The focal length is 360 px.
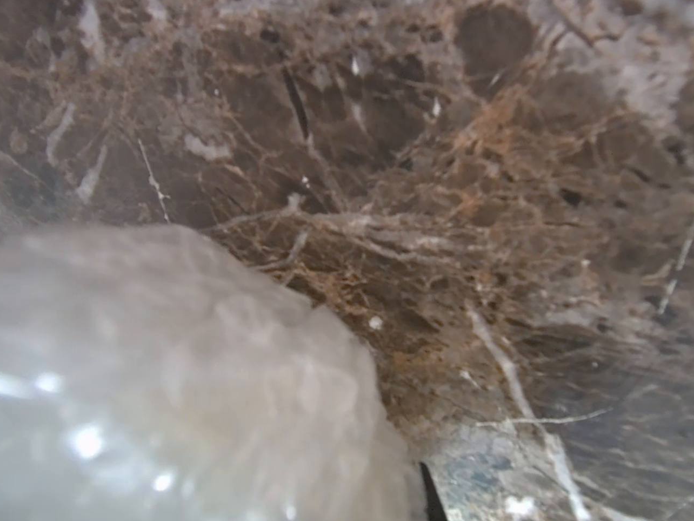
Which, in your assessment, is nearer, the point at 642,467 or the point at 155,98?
the point at 642,467

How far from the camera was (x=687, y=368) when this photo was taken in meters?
0.078

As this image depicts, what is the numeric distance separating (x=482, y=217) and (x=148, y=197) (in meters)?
0.105

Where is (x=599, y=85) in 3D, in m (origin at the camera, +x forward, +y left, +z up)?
(0.073, -0.053, 0.034)

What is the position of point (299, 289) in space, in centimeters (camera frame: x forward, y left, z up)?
(11.3, 1.4, -0.9)

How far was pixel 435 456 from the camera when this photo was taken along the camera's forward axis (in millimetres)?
109

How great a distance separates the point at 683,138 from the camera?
6.9 centimetres

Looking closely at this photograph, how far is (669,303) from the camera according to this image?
7.6cm

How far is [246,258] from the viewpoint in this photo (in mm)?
117

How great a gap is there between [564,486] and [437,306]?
0.061m

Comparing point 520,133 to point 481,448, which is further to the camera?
point 481,448

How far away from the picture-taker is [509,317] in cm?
9.1

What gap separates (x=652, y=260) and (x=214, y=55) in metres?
0.120

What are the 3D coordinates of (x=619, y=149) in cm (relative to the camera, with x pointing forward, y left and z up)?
(7.4, -5.9, 2.2)

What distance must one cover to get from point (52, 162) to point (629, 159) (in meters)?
0.175

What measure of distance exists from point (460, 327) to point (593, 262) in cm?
3.6

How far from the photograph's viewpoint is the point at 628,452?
0.087 meters

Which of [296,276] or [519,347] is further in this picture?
[296,276]

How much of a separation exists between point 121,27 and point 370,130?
0.260ft

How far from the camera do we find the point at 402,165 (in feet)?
0.303

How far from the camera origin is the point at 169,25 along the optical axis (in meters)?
0.107
